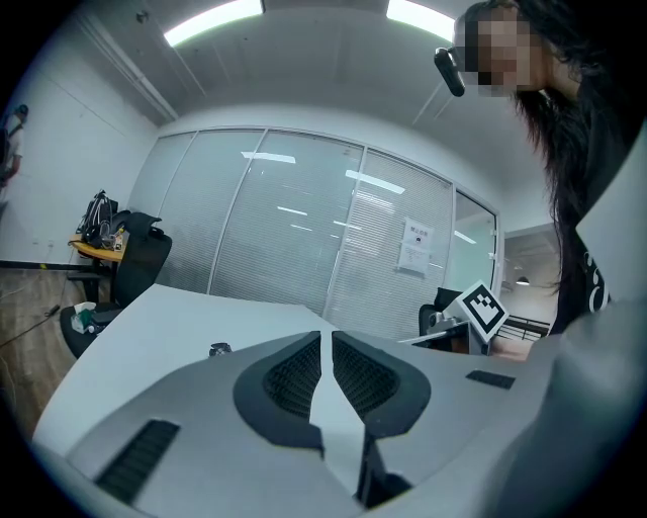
I need the actual distance from the spot at column 248, row 223 to the spot at column 329, row 287, not the on-screen one. Reply in plain English. Answer: The spot at column 248, row 223 and the spot at column 329, row 287 are 0.90 m apart.
Now find how far the spot at column 372, row 172 is from the spot at column 213, row 255. Reply in plain English. Answer: The spot at column 213, row 255 and the spot at column 372, row 172 are 1.67 m apart.
What distance separates the spot at column 313, row 133 from the camera? Reply in plain English. Answer: In camera coordinates, the spot at column 313, row 133 has a depth of 1.30 m.
Does the spot at column 329, row 287 lie beyond 0.6 m of the camera? Yes or no? Answer: Yes.
Distance between the spot at column 313, row 133 and the spot at column 329, row 308 please
Reply in plain English. Answer: The real-world distance between the spot at column 313, row 133 and the spot at column 329, row 308 is approximately 1.71 m.
depth from camera for the spot at column 372, row 172
Reply in plain English. Answer: The camera's distance to the spot at column 372, row 172 comes out to 1.32 m.
For this image, determine the depth of the spot at column 248, row 223. Reply in plain English. Answer: From the viewpoint of this photo, the spot at column 248, row 223 is 1.25 m away.
Tell me the distance from the viewpoint to the spot at column 355, row 311. Reply in plain English. Answer: From where the picture was taken, the spot at column 355, row 311 is about 1.23 m away.
